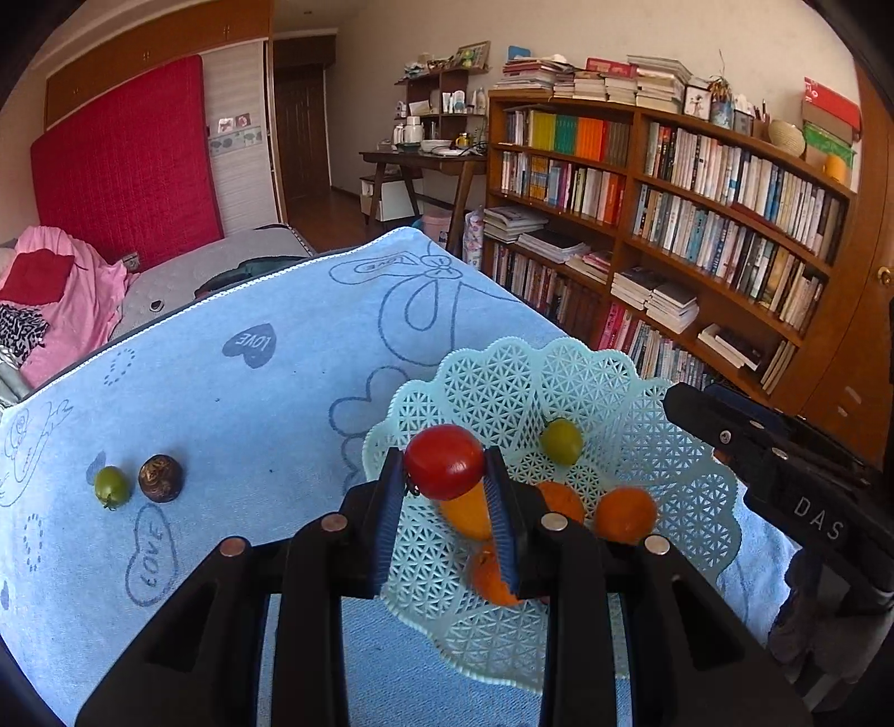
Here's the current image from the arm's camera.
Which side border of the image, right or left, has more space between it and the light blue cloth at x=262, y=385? Right.
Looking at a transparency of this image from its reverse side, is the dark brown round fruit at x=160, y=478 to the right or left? Right.
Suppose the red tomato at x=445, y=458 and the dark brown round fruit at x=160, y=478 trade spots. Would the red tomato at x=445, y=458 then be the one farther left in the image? Yes.
